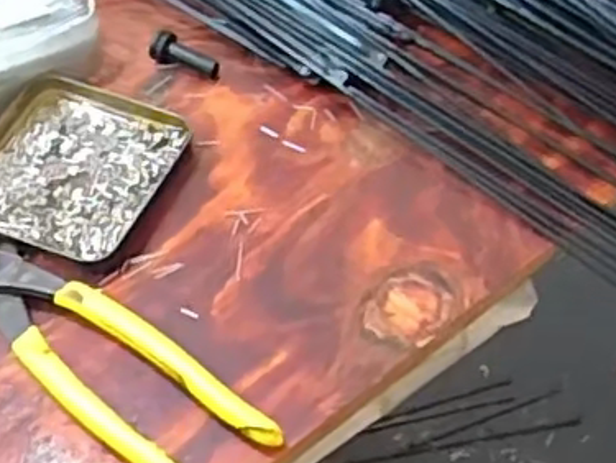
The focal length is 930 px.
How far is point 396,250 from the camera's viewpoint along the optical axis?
426 millimetres

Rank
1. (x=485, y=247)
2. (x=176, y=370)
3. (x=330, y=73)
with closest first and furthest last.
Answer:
(x=176, y=370) → (x=485, y=247) → (x=330, y=73)

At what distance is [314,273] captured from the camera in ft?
1.376

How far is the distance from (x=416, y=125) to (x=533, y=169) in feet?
0.199

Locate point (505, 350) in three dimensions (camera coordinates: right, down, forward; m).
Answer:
(0.247, 0.149, 1.193)

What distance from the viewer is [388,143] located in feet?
1.517

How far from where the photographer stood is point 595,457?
1101mm

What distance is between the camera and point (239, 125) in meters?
0.473

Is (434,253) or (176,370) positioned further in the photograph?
(434,253)

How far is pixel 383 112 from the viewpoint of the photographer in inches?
18.48

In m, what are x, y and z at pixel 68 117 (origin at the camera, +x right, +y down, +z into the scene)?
(-0.124, -0.059, 0.474)

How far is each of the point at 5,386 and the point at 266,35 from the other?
0.229 meters

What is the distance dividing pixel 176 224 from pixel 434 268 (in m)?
0.121

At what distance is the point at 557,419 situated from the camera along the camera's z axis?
1145 millimetres

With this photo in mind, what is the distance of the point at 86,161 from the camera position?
1.501 feet

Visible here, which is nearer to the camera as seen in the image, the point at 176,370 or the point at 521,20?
the point at 176,370

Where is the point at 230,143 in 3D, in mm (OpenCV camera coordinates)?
(-39, -44, 468)

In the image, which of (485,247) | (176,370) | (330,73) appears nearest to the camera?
(176,370)

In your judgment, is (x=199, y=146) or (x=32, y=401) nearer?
(x=32, y=401)

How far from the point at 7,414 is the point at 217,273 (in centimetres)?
10.8

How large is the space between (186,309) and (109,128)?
0.378ft

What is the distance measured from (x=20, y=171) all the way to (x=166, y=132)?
0.075 m

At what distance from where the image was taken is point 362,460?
1.108m
